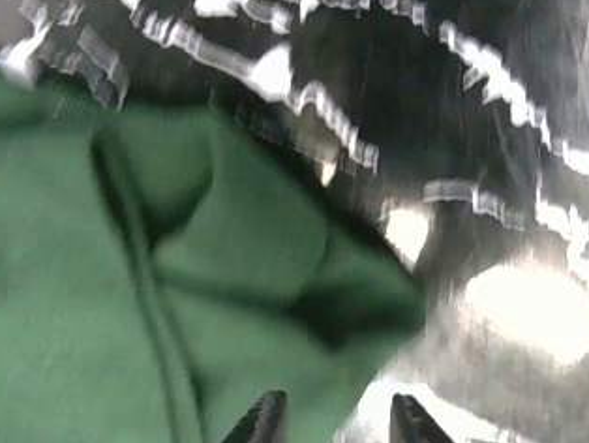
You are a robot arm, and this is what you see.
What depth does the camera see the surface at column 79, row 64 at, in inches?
5.6 in.
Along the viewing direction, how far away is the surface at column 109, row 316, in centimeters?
16.3 cm.
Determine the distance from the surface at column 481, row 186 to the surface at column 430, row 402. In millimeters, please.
57 mm.
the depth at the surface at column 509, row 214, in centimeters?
13.7 cm.
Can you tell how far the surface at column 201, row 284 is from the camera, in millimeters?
156 mm.
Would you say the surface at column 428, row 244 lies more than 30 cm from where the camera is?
No.
